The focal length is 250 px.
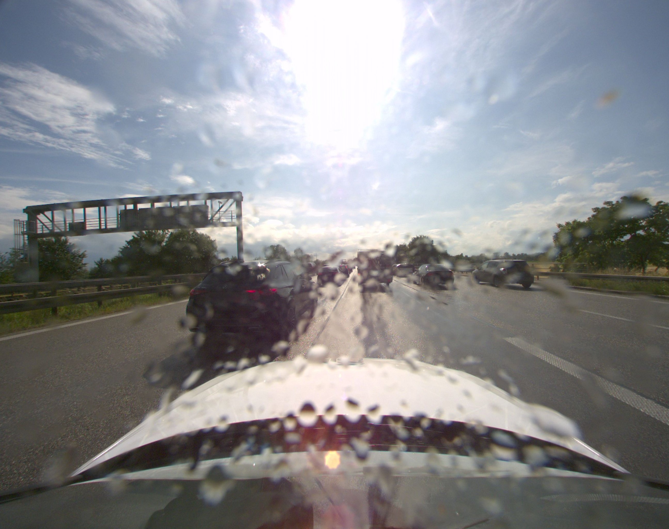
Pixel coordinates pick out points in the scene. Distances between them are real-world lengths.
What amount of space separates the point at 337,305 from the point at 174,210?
21.5m

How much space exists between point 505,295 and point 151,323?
12952 mm

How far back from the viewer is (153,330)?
20.0 ft

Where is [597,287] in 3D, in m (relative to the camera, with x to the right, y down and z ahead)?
(13.08, 1.21, 12.69)

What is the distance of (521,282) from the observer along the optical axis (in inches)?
521

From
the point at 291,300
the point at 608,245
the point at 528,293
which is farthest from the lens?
the point at 608,245

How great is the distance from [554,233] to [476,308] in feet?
79.5

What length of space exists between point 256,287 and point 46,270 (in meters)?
47.1

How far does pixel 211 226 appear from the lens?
2182 cm

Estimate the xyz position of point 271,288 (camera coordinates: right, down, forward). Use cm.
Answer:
(-122, 45, 450)

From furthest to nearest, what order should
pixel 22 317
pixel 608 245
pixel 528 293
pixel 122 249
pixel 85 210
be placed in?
1. pixel 122 249
2. pixel 85 210
3. pixel 608 245
4. pixel 528 293
5. pixel 22 317

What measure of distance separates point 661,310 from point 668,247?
22.6 metres

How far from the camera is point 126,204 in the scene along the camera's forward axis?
23298 mm

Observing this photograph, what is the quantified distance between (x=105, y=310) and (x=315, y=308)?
737cm

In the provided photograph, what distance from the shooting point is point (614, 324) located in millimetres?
5732

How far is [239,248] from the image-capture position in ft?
71.2

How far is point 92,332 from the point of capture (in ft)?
20.3

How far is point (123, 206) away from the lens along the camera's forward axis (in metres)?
22.3

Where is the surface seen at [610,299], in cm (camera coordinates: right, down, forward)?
(1008, 135, 929)

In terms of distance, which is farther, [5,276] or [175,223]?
[5,276]

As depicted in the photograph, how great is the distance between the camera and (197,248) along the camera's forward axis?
1884 inches

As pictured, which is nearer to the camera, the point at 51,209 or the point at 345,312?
the point at 345,312

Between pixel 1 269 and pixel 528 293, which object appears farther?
pixel 1 269
